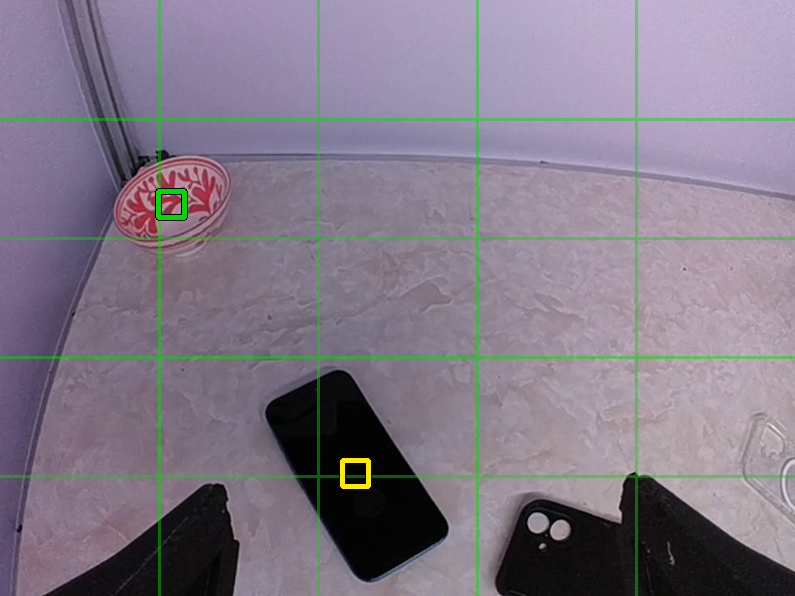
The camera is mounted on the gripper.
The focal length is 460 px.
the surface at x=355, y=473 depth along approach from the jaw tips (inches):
5.7
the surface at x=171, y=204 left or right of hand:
left
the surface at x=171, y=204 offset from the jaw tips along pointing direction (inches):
13.7
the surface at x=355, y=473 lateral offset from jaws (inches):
left: 1.8
